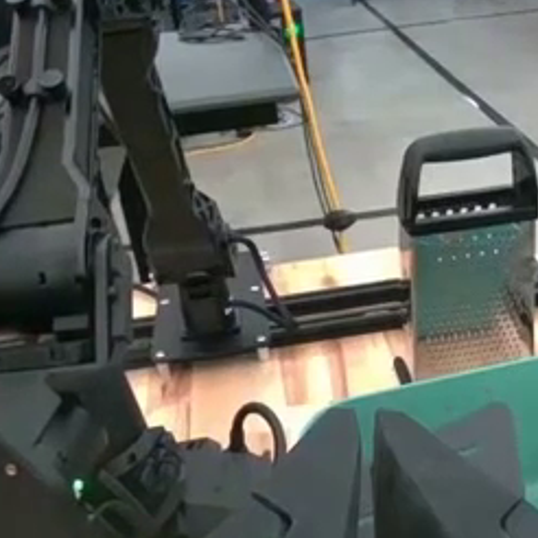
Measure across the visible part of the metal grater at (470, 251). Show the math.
Actual size ≈ 11.3 cm
Edges: (404, 256), (532, 248)
Apparent size = √((532 - 404)² + (256 - 248)²) = 128 px
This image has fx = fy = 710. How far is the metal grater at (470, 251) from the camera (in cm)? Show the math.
Depth = focal length × actual size / apparent size = 710 × 11.3 / 128 = 62.7 cm
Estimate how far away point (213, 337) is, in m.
0.757
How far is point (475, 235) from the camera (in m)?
0.594
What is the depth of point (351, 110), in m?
4.263
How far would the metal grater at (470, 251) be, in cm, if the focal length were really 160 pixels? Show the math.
Depth = focal length × actual size / apparent size = 160 × 11.3 / 128 = 14.1 cm
